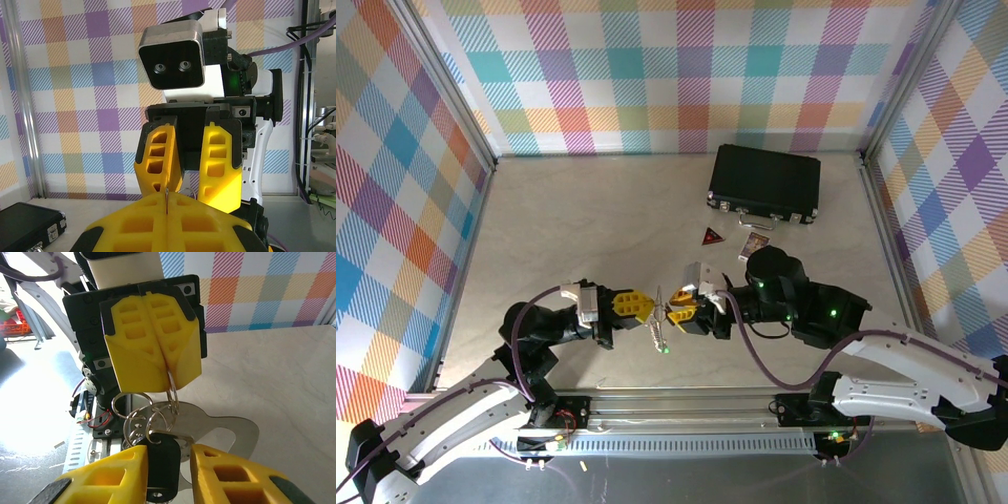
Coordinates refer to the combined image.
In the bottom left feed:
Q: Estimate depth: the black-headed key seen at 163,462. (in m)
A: 0.098
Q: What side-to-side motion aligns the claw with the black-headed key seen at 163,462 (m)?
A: left by 0.003
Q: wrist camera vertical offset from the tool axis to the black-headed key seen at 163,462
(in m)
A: down by 0.007
